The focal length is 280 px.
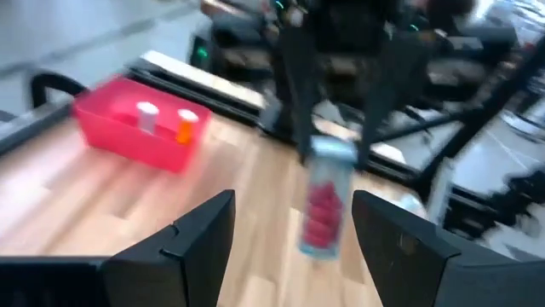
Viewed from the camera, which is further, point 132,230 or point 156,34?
point 156,34

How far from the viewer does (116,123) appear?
40.0 cm

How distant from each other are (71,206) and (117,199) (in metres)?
0.052

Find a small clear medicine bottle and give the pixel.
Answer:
(326, 206)

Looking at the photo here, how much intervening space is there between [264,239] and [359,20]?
12.77 inches

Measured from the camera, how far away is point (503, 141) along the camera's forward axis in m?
3.888

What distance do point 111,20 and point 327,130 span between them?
3216 mm

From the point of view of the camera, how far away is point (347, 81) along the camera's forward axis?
201 mm

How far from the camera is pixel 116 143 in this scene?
1.399ft

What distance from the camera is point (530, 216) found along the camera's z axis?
26.70 inches

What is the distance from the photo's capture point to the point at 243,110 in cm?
65.9

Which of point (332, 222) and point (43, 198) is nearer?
point (332, 222)

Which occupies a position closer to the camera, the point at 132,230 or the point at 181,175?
the point at 132,230

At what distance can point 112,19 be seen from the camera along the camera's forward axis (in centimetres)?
291.9

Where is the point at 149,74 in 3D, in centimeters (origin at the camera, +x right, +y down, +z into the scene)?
(-28.8, -18.7, 63.3)

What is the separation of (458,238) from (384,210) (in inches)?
0.84

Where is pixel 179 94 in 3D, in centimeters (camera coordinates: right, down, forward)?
(-21.6, -13.9, 62.3)

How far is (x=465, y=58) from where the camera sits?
186mm
